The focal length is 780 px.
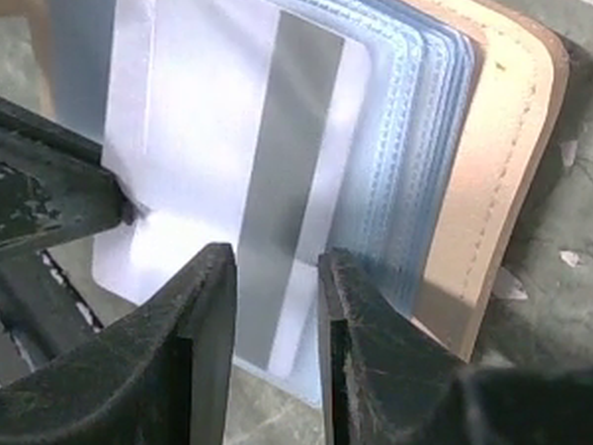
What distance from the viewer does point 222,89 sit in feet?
0.511

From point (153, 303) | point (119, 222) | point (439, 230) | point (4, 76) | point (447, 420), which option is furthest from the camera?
point (4, 76)

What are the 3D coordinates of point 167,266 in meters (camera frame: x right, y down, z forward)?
(-0.030, 0.010, 0.180)

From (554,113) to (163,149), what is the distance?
0.087 m

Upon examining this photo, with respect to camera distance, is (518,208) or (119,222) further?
(119,222)

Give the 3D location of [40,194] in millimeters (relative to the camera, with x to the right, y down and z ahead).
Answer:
(-54, -6, 165)

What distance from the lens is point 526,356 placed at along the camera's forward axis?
13.9cm

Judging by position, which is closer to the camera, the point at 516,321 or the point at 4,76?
the point at 516,321

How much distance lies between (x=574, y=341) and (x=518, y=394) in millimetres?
103

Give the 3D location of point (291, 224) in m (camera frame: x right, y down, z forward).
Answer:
(-0.001, 0.000, 0.158)

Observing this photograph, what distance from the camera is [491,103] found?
0.119m

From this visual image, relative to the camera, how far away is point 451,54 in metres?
0.120

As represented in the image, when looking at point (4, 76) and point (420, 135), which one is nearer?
point (420, 135)

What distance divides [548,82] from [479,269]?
0.035 metres

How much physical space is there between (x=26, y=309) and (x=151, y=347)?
0.865ft

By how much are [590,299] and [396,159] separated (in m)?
0.039

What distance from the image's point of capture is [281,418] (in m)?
0.209

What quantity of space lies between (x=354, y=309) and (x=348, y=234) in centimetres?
4.3

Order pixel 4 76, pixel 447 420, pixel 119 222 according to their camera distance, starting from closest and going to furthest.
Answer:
pixel 447 420 < pixel 119 222 < pixel 4 76

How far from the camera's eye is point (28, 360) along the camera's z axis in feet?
1.124

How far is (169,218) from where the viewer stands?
17.6 cm

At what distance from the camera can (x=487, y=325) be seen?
0.471 ft

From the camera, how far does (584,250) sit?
0.403 feet
